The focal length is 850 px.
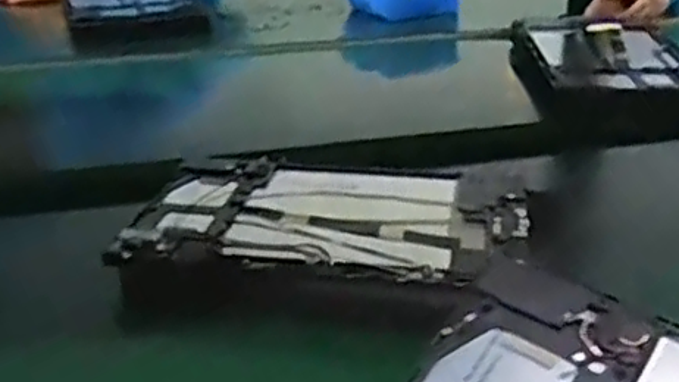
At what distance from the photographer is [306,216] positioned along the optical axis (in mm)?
529

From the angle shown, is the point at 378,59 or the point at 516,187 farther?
the point at 378,59

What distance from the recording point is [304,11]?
3.585 feet

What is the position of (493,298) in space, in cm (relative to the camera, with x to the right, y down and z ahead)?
(5.5, 3.8, 29.7)

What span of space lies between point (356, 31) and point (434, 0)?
4.13 inches

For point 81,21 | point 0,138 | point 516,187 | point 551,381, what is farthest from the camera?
point 0,138

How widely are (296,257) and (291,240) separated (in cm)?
2.4

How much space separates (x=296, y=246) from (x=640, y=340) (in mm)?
247

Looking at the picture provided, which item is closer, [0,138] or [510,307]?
[510,307]

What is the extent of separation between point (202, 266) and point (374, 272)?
96mm

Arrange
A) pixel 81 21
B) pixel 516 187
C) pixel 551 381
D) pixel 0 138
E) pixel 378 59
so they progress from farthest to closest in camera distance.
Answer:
pixel 0 138 → pixel 378 59 → pixel 81 21 → pixel 516 187 → pixel 551 381

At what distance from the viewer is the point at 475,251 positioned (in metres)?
0.48

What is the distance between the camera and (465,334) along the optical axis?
0.29m

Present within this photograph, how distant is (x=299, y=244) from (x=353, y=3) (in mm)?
644

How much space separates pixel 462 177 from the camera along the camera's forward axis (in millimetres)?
577

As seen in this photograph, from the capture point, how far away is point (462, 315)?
0.29 m

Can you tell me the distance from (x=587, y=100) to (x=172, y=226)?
0.42m

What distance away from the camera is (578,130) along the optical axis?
759 mm

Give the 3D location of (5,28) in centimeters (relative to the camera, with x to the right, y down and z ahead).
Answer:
(-50.4, -24.5, 131.4)

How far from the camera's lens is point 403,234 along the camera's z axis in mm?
502

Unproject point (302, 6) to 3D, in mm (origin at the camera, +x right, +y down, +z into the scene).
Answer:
(-48, -238, 1102)

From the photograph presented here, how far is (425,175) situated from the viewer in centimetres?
58.2

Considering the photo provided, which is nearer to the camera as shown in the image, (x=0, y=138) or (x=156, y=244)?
(x=156, y=244)
